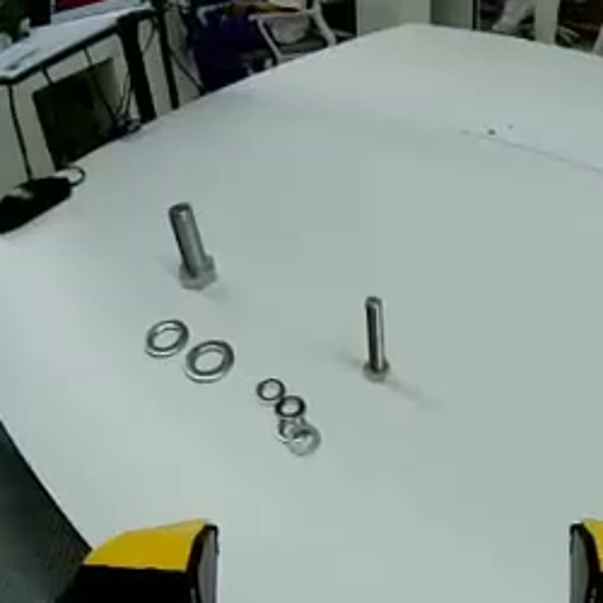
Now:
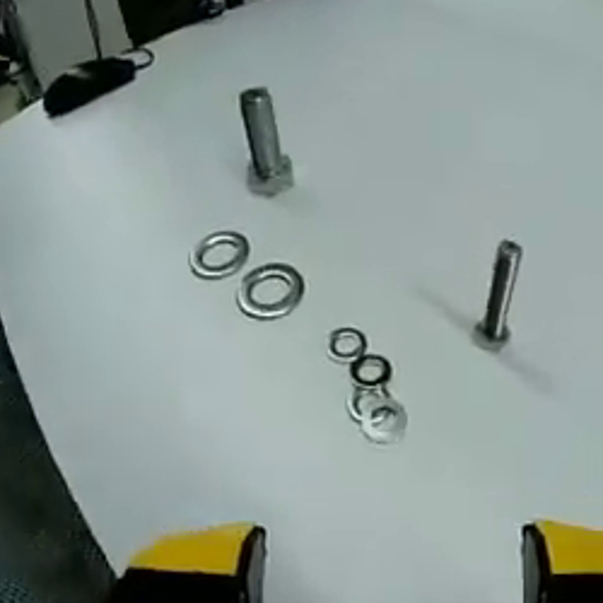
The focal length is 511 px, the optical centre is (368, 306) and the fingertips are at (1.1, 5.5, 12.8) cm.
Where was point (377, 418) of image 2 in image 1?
[298, 439]
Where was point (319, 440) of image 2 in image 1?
[255, 461]
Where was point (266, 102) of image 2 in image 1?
[189, 214]
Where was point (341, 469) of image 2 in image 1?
[273, 478]
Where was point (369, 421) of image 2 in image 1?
[292, 441]
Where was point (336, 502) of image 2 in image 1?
[274, 502]
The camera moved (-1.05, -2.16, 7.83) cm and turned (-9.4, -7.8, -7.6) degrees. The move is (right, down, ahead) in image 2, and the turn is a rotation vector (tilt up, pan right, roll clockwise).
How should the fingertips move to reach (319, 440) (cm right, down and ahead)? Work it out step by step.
Match in image 1: (255, 461)
Lens distortion: too large to triangulate
Depth by eye ≈ 20.9 cm
Right of the camera = (x − centre x) × depth ÷ focal length = (319 − 368) × 20.9 ÷ 511 = -2.0 cm
Down from the camera = (y − centre y) × depth ÷ focal length = (440 − 306) × 20.9 ÷ 511 = 5.5 cm
Offset = (right, down, depth) − fingertips = (-2.0, 5.5, 20.9) − (1.1, 5.5, 12.8) = (-3.1, 0.0, 8.1) cm
Between the fingers? no
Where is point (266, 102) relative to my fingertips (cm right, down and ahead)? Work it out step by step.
Match in image 1: (189, 214)
Lens distortion: too large to triangulate
Depth by eye ≈ 27.5 cm
Right of the camera ≈ -5.9 cm
Down from the camera ≈ -11.8 cm
Offset = (right, down, depth) − fingertips = (-5.9, -11.8, 27.5) − (1.1, 5.5, 12.8) = (-7.0, -17.3, 14.7) cm
Between the fingers? no
